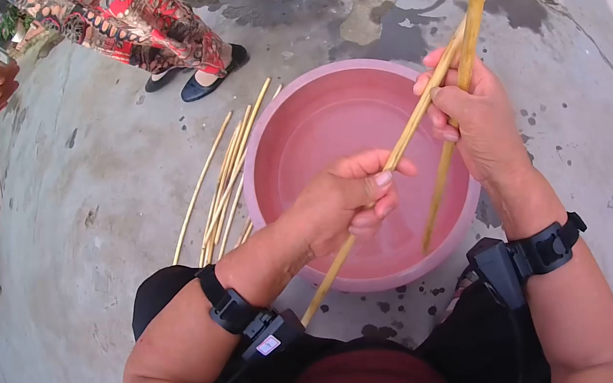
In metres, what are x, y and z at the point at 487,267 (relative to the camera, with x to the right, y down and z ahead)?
(0.148, 0.063, 0.211)

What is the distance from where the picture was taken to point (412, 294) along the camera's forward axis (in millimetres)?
657

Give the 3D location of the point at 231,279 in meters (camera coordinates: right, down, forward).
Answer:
(-0.071, 0.077, 0.259)

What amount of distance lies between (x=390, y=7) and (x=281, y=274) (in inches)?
35.16

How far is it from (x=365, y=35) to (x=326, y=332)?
0.829 metres

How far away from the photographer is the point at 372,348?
0.386m

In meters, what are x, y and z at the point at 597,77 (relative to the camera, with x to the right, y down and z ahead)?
(0.965, -0.438, 0.618)

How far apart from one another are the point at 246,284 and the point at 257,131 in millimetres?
441

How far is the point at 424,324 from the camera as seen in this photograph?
0.637 meters

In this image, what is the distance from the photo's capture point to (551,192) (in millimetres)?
184

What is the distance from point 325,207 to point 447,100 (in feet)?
0.432

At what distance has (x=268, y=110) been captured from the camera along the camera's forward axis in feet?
2.119

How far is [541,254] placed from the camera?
0.182 m

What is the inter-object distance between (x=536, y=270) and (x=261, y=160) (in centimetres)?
55.9

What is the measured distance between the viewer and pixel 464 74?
202mm

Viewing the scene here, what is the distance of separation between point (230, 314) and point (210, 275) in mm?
41

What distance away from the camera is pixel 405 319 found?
0.648 metres

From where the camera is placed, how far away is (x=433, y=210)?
1.131 feet
